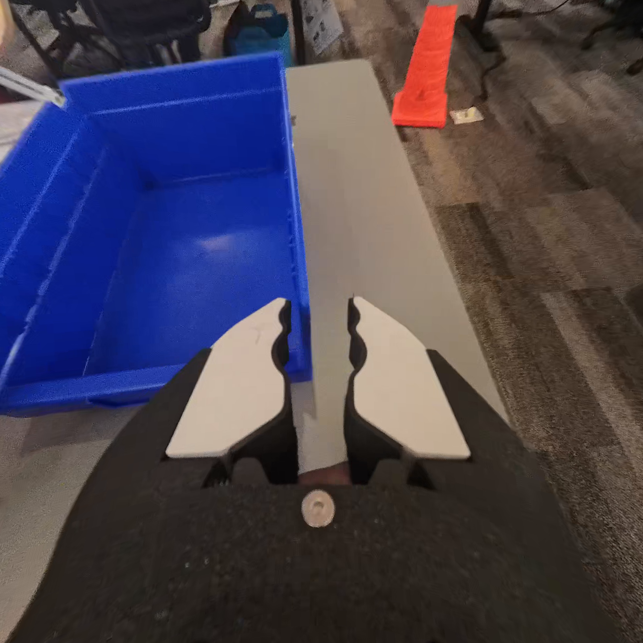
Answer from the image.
Question: How far apart are pixel (409, 302) and pixel (45, 266) in real space, point to point?
Answer: 29.6 centimeters

Question: Depth-wise, pixel (596, 526) or pixel (45, 266): which comes first?
Answer: pixel (45, 266)

Question: Estimate the distance from the camera to pixel (67, 248).
Answer: 23.0 centimeters

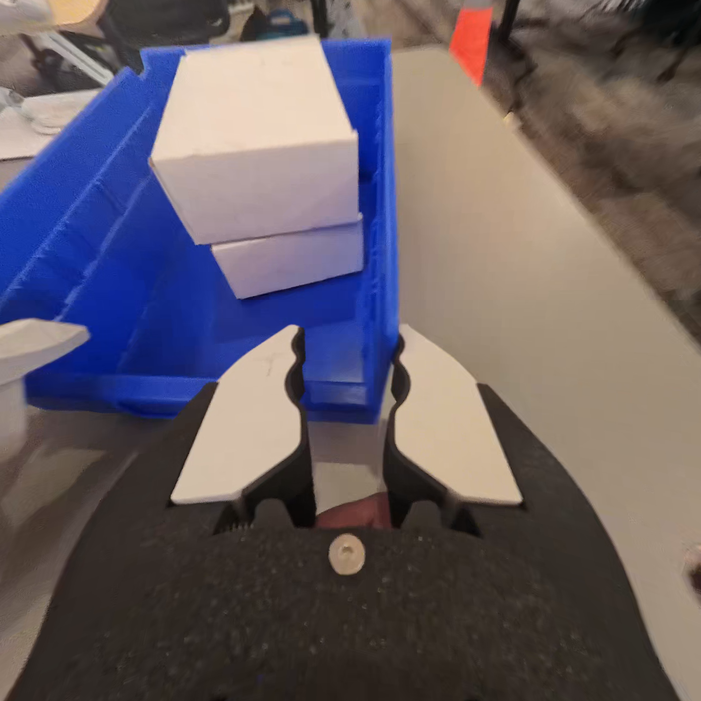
Question: How far apart are pixel (2, 239) and pixel (678, 483) in real space, point to point?
Answer: 39.6 centimeters

Question: Depth-wise, pixel (190, 306) or pixel (624, 133): which comes first?
Answer: pixel (190, 306)

Question: Estimate the distance from the camera to pixel (263, 74).
Answer: 19.7 centimeters

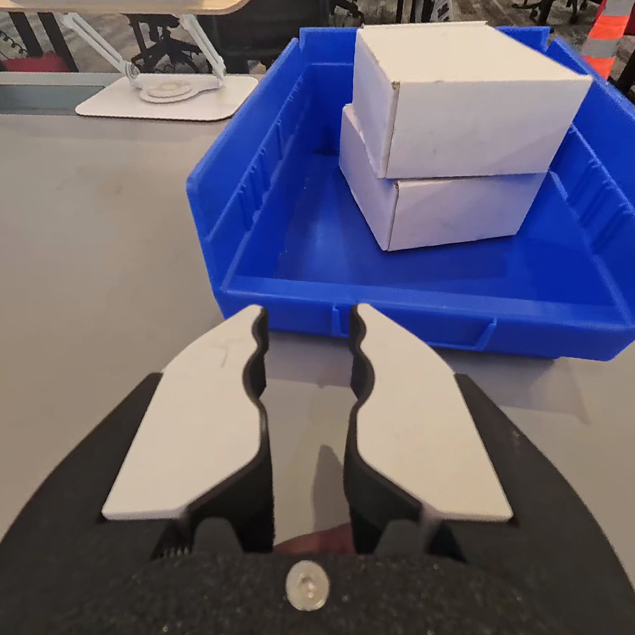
Question: How far apart are pixel (433, 140) and pixel (326, 570) in real space, point to point?
Answer: 23.1 centimeters

Question: Depth-wise, pixel (245, 85) or pixel (360, 606): which comes first?
Answer: pixel (360, 606)

Question: Estimate the distance from the camera to pixel (422, 224).
Answer: 26.3 centimeters

